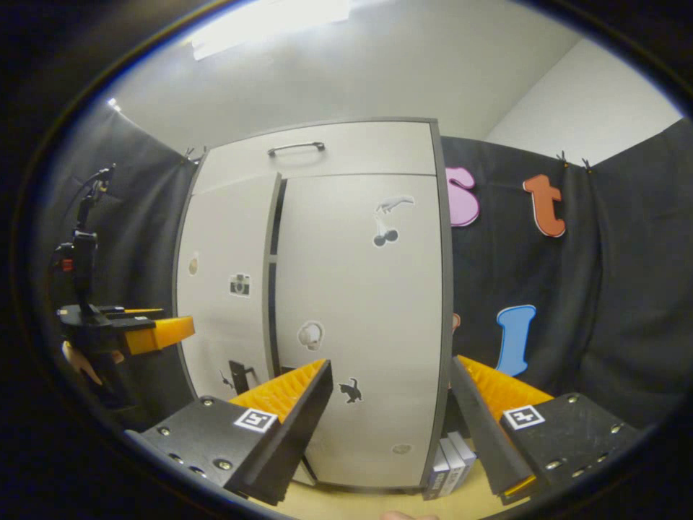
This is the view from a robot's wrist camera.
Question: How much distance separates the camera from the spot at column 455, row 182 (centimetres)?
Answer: 66.5 cm

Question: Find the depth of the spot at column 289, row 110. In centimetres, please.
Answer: 160.6 cm

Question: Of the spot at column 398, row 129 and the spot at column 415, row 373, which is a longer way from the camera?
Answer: The spot at column 398, row 129

